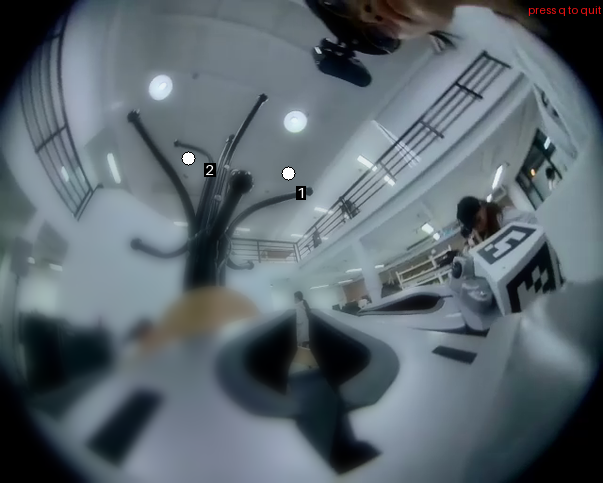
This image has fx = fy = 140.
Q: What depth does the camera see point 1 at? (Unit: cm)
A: Around 479 cm
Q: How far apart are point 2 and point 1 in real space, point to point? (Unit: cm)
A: Around 337 cm
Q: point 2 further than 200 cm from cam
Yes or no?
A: Yes
